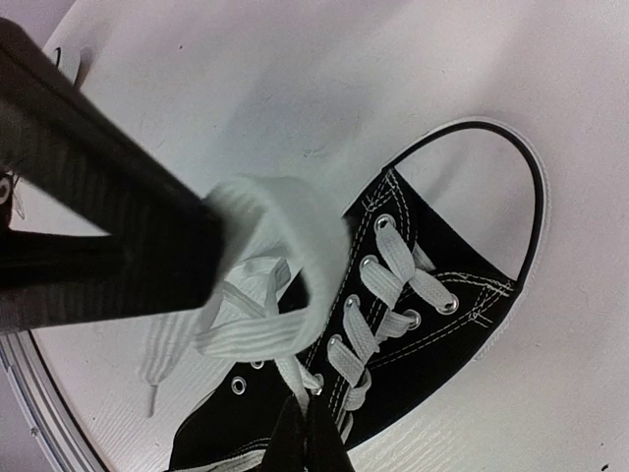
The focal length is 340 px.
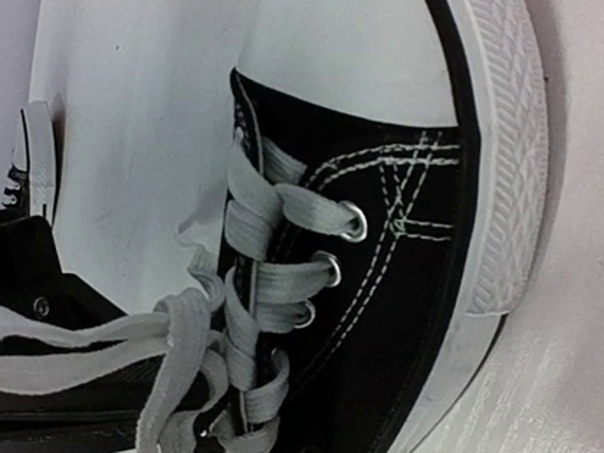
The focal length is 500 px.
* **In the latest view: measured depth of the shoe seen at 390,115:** 9.3 cm.
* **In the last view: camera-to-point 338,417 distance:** 12.1 cm.
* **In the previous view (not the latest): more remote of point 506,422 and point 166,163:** Point 166,163.
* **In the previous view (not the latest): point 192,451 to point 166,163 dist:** 18.5 cm.
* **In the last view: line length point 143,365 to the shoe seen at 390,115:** 7.8 cm.
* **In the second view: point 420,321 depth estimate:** 10.2 cm.
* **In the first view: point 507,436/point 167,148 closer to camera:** Point 507,436.
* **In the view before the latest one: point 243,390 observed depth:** 14.6 cm.
